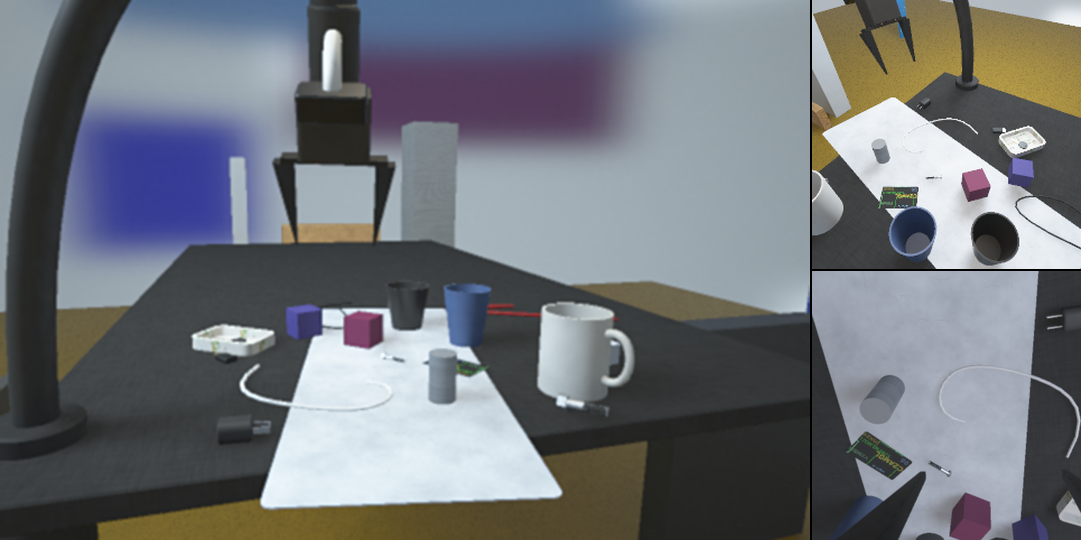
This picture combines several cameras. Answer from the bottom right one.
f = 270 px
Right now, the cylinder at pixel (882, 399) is 18.6cm from the gripper tips.
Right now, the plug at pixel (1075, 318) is 20.9cm from the gripper tips.
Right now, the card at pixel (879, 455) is 30.6cm from the gripper tips.
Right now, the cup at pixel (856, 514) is 35.5cm from the gripper tips.
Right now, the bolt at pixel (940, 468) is 27.7cm from the gripper tips.
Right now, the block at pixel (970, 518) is 29.5cm from the gripper tips.
